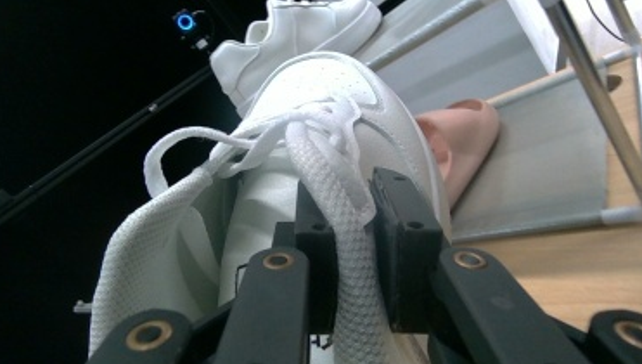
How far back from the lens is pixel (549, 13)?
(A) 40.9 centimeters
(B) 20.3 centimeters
(B)
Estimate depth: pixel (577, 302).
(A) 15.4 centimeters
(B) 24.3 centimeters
(B)
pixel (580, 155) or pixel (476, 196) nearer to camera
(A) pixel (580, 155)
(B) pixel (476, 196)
(A)
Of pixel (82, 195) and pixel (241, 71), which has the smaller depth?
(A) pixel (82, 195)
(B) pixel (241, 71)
(B)
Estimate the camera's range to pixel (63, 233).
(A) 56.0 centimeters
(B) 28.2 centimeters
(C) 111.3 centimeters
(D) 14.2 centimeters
(C)
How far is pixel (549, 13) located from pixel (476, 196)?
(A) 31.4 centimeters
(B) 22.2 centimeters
(B)
